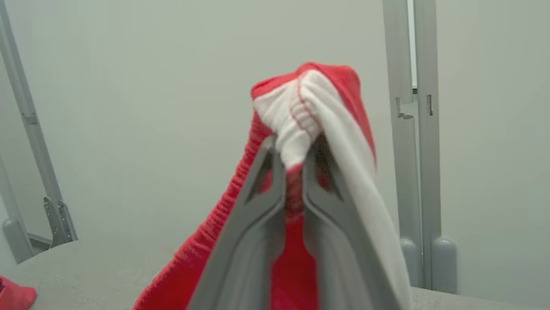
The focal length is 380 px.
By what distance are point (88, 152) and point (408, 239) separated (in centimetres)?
81.4

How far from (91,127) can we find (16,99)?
27.3 centimetres

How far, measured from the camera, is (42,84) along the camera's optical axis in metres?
1.010

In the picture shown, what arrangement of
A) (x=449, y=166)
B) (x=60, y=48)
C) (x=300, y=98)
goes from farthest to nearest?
(x=60, y=48)
(x=449, y=166)
(x=300, y=98)

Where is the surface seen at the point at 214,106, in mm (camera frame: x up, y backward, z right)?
(100, -786, -123)

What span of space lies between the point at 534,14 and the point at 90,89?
3.031 feet

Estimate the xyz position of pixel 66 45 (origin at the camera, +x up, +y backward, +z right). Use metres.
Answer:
(0.269, -0.919, -0.512)

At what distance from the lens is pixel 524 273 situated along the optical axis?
0.637m

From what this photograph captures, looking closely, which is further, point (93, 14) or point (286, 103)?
point (93, 14)

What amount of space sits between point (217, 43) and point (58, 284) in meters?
0.472

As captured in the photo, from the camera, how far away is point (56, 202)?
115.7 centimetres

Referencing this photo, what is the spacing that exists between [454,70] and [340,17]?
0.197m

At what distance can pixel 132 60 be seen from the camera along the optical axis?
84.4 cm

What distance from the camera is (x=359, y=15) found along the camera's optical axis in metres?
0.596

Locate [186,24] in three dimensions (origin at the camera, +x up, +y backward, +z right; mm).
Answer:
(262, -748, -178)

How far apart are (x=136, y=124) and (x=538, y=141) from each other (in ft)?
2.618

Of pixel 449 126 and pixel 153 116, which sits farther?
pixel 153 116

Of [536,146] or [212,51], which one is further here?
[212,51]

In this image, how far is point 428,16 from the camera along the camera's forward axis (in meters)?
0.559

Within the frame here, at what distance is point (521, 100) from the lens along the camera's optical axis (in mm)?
545

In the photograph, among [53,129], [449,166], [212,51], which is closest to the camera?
[449,166]

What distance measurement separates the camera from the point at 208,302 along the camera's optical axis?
0.214 feet

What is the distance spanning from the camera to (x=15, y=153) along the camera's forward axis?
107.0 cm
